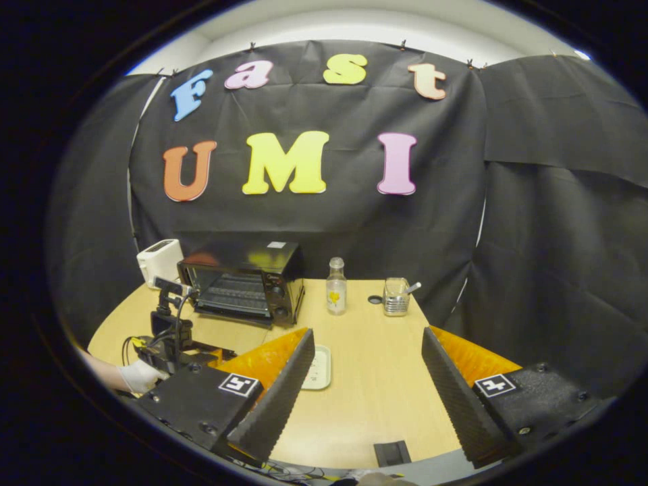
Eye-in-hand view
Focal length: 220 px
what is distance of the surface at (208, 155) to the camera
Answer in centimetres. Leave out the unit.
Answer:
79
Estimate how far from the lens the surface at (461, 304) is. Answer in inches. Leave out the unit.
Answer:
37
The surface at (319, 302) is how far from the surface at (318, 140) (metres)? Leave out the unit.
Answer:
0.72
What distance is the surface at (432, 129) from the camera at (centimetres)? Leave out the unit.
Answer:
74
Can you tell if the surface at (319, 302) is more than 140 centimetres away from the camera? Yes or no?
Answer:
No
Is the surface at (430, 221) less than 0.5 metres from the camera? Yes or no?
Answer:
No
